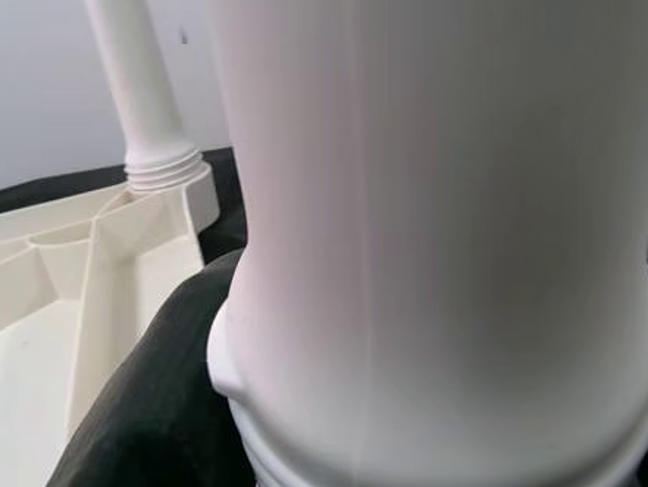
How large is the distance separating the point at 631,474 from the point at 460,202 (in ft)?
0.109

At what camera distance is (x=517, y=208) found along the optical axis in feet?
0.178

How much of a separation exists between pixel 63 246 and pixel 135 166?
0.232ft

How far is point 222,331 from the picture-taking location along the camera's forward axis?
0.066 metres

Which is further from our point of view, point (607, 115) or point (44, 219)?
point (44, 219)

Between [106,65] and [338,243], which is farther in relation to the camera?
[106,65]

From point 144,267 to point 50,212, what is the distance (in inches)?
2.70

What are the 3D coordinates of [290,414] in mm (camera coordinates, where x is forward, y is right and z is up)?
(59, -3, -16)

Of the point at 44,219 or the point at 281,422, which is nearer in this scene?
the point at 281,422

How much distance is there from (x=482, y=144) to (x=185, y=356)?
3.7 cm

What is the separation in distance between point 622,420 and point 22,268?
34.7 centimetres

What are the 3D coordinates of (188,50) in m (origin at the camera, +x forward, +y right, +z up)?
(0.466, -0.105, 0.151)

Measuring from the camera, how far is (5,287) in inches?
13.38

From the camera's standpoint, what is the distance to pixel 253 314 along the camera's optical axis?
62 millimetres

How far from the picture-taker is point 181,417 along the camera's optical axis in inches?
2.31

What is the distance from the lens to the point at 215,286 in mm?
74

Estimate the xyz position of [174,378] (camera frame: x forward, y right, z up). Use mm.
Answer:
(62, -15, -13)

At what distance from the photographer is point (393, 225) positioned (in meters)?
0.056

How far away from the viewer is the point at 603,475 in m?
0.058

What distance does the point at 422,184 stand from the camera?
54 millimetres

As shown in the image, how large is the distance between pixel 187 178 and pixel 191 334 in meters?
0.342
